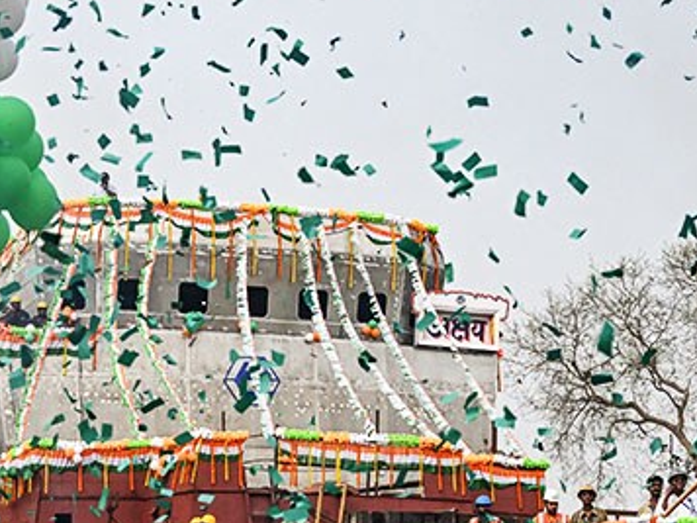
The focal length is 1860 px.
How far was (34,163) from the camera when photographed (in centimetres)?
948

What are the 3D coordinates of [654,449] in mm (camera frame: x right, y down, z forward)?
(1455, 896, 8969)

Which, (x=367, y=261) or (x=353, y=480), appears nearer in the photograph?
(x=353, y=480)

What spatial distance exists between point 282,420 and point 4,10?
1525 centimetres

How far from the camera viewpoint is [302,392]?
972 inches

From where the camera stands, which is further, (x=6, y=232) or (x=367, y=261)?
(x=367, y=261)

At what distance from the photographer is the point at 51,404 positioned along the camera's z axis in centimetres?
2483

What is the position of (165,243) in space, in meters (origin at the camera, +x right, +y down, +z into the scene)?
(-2.43, -0.23, 24.53)

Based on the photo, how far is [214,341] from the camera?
24788mm

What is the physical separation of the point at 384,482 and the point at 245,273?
507 cm

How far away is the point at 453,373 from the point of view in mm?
26107

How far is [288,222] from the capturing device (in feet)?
78.2

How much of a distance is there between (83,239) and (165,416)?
270 centimetres

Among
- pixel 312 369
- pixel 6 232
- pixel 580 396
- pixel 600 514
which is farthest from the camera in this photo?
pixel 580 396

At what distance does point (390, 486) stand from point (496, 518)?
124 cm

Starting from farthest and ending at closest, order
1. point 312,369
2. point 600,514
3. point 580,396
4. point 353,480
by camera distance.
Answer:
point 580,396, point 312,369, point 353,480, point 600,514

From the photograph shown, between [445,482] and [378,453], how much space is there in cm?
86

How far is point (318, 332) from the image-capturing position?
2418 centimetres

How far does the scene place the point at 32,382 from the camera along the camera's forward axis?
22.5 metres

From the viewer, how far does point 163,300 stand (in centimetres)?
2459

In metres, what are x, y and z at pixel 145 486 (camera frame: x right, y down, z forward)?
(-2.42, 2.70, 22.12)

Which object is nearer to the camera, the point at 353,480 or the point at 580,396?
the point at 353,480

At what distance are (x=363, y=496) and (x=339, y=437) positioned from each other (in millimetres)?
718
